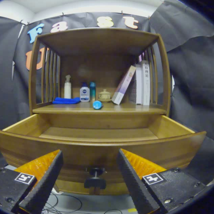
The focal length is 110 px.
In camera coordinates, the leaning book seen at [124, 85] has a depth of 53.0 centimetres.
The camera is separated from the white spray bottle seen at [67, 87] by 63.6 centimetres.
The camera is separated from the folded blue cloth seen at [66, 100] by 54.8 centimetres.
